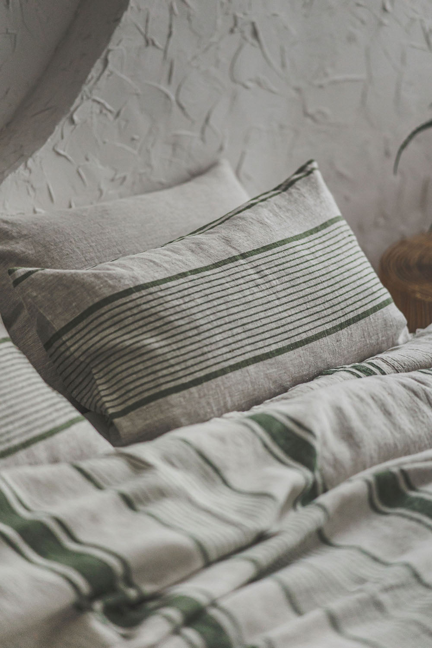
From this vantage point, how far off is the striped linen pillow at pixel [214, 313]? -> approximately 166.4 cm
